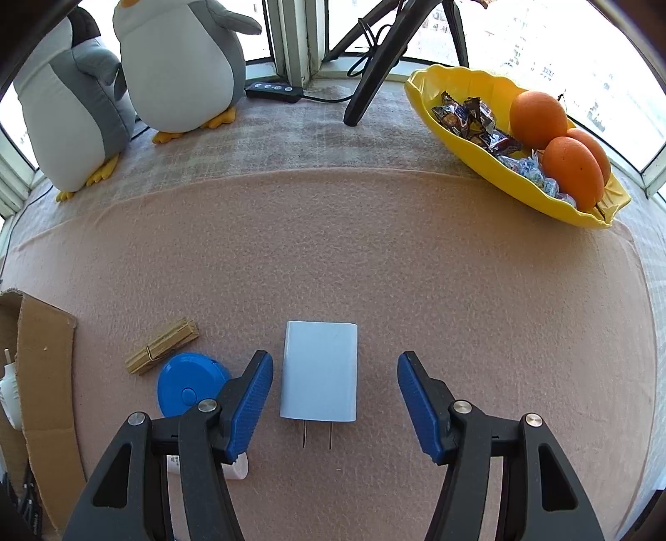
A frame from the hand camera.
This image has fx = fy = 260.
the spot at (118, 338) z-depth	135 millimetres
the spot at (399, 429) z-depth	121 millimetres
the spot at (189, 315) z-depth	141 millimetres
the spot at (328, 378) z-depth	110 millimetres
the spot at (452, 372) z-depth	131 millimetres
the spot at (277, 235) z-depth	159 millimetres
